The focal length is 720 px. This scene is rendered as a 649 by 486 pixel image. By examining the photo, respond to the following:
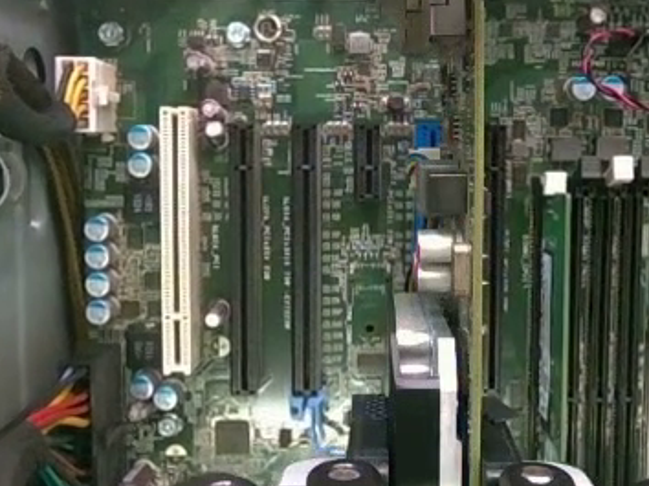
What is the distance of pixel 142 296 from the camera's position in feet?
0.82

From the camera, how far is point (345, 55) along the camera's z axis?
23.8 centimetres

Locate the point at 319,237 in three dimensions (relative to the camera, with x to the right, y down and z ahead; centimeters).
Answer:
(-0.1, -0.2, 24.5)

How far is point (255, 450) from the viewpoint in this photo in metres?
0.26

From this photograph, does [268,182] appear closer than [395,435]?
No

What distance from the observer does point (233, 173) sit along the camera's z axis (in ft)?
0.80

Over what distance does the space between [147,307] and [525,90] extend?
14.7 centimetres

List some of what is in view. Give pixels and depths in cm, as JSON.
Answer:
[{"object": "green motherboard", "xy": [268, 72], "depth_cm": 24.1}, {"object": "gpu", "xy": [429, 365], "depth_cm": 12.8}]

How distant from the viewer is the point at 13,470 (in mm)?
199

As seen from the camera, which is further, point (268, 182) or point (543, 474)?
point (268, 182)

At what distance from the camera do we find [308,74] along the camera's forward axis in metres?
0.24

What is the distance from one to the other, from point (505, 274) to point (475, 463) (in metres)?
0.13

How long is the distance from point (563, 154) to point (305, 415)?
0.12m

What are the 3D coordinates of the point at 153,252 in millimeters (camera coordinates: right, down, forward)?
(-57, 3, 249)

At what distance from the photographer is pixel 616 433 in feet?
0.81

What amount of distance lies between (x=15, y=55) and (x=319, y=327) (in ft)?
0.41

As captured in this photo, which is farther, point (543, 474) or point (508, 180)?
point (508, 180)

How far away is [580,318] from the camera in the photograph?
0.24 m
